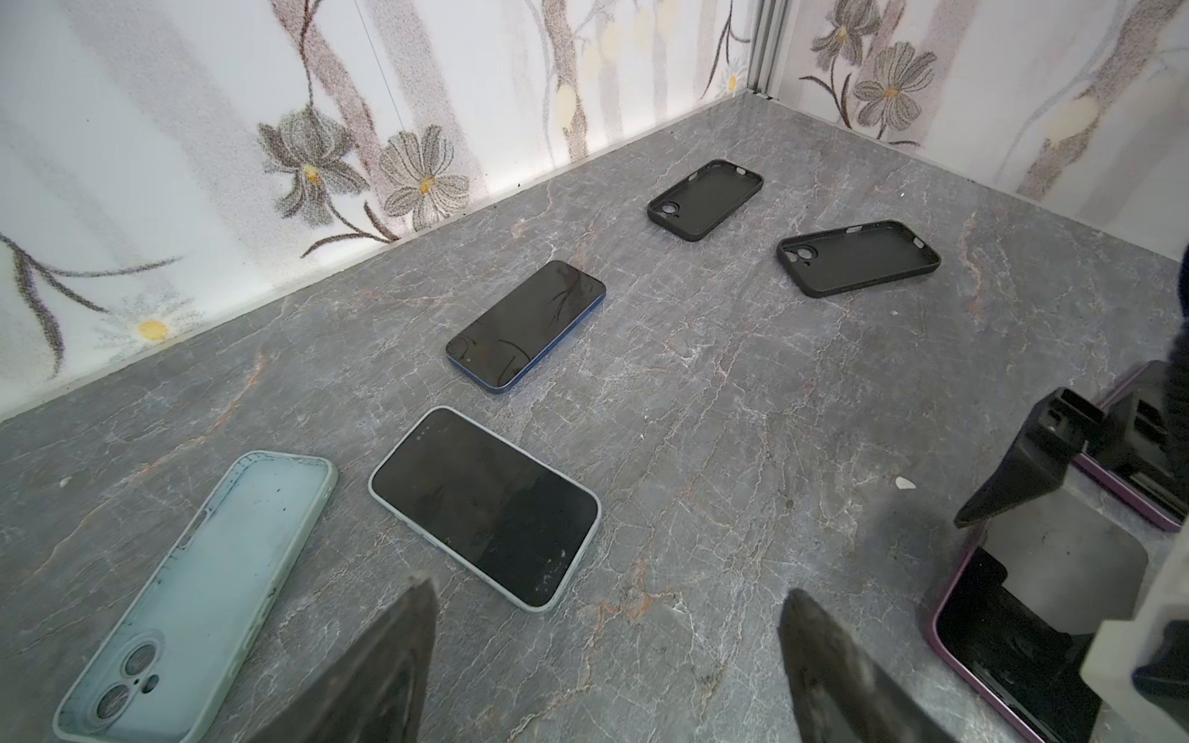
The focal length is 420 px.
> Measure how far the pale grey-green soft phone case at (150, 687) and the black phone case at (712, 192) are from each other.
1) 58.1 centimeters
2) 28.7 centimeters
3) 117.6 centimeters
1) 58.1 centimeters
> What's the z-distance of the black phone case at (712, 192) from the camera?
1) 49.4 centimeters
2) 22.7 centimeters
1) 49.4 centimeters
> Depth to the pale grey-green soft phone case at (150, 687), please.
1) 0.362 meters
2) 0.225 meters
2) 0.225 meters
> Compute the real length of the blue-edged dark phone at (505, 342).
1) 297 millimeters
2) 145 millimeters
2) 145 millimeters
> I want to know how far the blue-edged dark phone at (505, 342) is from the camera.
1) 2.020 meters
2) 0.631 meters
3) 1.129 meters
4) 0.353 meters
4) 0.353 meters
